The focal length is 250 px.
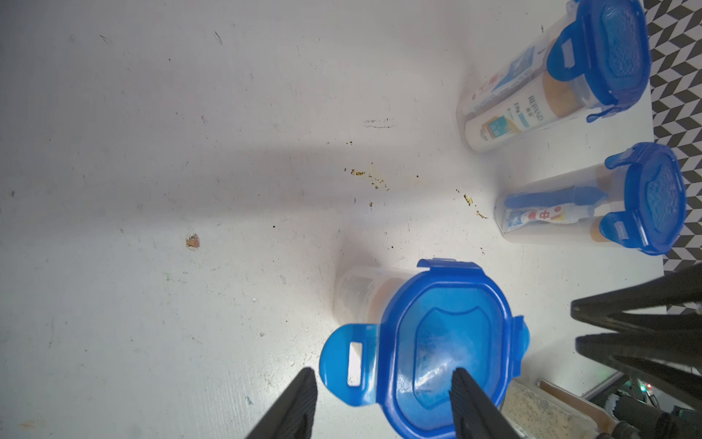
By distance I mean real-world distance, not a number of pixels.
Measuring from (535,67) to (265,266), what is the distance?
0.951 ft

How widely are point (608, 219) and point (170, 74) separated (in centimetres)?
39.3

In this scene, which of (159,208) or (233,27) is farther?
(233,27)

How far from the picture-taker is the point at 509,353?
142 mm

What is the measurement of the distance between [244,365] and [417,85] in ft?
1.088

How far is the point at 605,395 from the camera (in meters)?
0.414

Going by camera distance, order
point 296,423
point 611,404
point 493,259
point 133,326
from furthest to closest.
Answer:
point 611,404
point 493,259
point 133,326
point 296,423

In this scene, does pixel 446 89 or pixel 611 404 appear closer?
pixel 446 89

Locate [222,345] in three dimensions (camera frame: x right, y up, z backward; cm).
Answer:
(-13.1, -9.0, -21.3)

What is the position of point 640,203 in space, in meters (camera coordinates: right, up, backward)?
(0.217, 0.025, -0.199)

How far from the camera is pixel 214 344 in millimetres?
211

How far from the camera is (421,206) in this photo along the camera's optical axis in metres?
0.291

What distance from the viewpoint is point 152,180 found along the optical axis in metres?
0.197

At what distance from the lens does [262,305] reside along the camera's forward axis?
22.5 cm

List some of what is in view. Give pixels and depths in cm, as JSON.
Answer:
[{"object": "glossy blue four-tab lid", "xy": [444, 342], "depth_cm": 13.1}, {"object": "white bottle", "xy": [505, 118], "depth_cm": 24.9}, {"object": "matte white counter", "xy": [151, 151], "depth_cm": 19.8}, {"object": "printed toothpaste tube", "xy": [531, 218], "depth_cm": 29.0}, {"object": "blue toothbrush", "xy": [555, 195], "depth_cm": 26.6}]

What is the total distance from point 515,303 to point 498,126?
0.224 m

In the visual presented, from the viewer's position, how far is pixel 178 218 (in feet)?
0.668

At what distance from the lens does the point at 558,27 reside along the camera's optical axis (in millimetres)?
194
